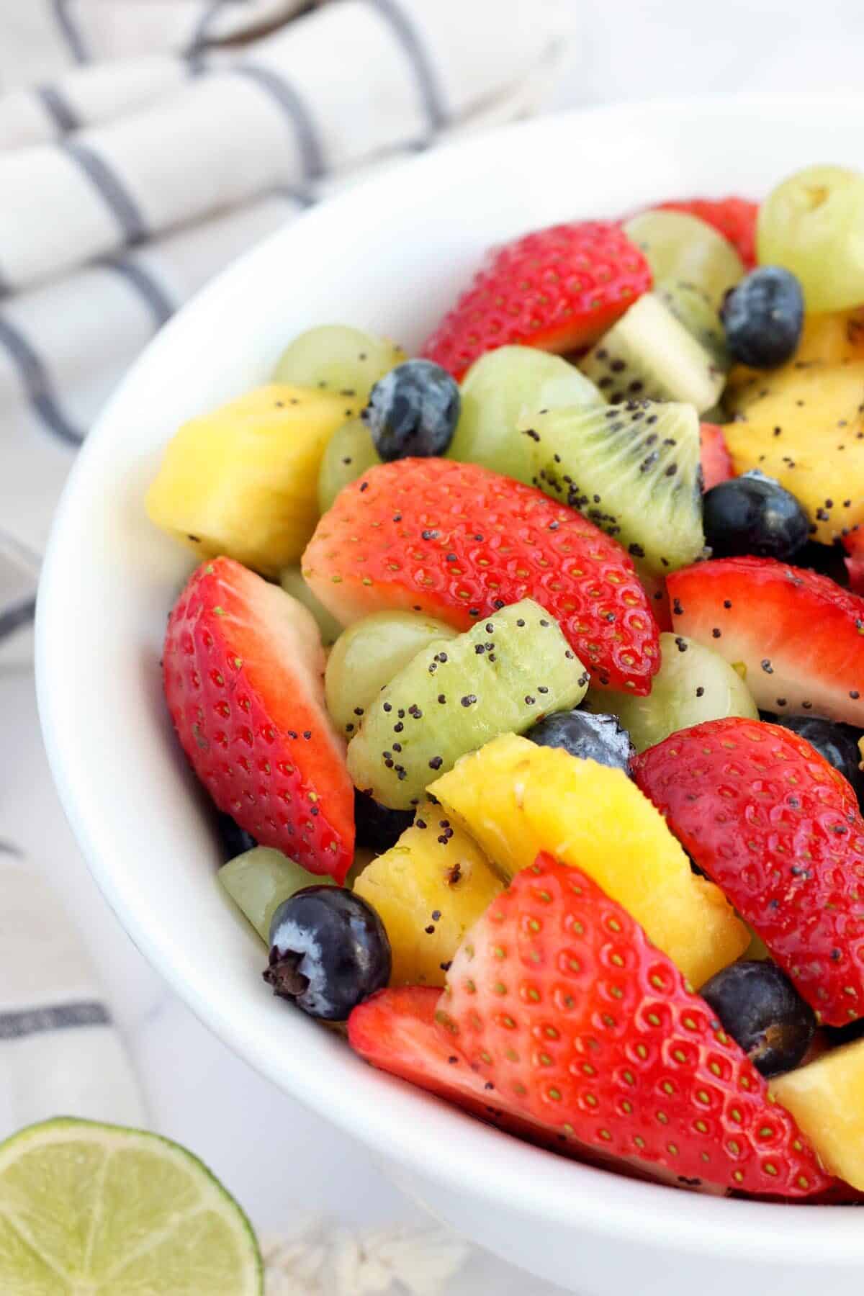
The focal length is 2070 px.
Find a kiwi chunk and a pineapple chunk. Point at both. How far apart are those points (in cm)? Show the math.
Kiwi chunk: at (463, 700), depth ≈ 21.6 cm
Pineapple chunk: at (595, 842), depth ≈ 20.1 cm
Offset across the image ≈ 1.8 cm
Depth offset = 21.6 - 20.1 = 1.5 cm
Straight-line distance = √(offset across the image² + depth offset²) = √(1.8² + 1.5²) = 2.3 cm
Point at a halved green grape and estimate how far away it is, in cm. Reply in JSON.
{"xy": [677, 693], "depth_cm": 22.8}
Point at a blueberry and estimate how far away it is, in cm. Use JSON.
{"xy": [327, 952], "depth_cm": 20.4}
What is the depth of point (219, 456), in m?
0.251
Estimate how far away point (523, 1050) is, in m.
0.197
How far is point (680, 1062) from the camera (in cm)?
19.4
